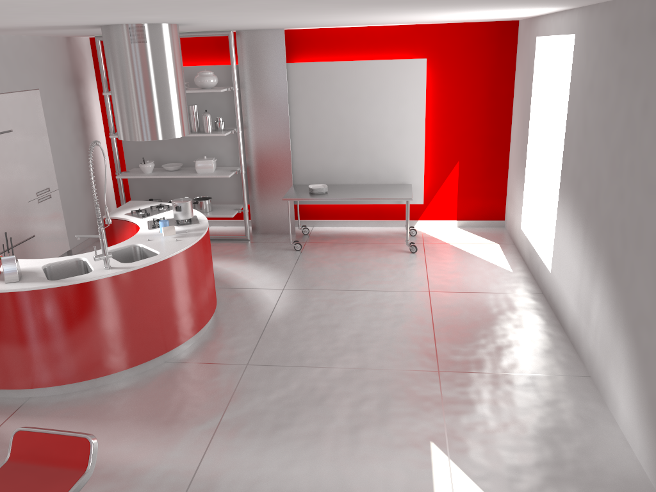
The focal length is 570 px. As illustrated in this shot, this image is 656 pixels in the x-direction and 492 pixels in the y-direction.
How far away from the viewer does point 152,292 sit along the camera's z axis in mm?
4342

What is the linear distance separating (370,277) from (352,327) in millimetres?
1159

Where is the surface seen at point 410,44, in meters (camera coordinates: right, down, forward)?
(1.03, -2.50, 7.05)

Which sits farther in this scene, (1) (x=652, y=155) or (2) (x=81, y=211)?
(2) (x=81, y=211)

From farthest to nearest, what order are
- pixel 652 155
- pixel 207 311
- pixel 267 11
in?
1. pixel 207 311
2. pixel 267 11
3. pixel 652 155

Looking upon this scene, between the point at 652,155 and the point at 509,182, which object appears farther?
the point at 509,182

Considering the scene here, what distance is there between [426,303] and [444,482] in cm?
239

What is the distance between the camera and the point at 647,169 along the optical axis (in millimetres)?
3268

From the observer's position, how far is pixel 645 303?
3.28 metres

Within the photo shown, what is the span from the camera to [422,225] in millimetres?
7783

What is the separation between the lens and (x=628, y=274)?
3.52 m

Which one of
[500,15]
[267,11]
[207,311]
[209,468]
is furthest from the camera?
[500,15]

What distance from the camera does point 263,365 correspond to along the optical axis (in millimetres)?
4506

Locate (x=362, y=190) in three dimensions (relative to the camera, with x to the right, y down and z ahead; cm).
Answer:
(42, -69, 703)

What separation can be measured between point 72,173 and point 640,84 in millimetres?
6310

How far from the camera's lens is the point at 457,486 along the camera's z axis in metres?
3.21

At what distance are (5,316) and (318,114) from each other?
442cm

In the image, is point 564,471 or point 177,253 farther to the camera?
point 177,253

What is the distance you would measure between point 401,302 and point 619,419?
7.51 ft

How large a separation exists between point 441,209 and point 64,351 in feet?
16.9

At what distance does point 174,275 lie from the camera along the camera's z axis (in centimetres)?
450

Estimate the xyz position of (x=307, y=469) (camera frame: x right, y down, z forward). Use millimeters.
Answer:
(-124, 1327, 3377)

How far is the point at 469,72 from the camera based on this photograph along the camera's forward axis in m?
7.08
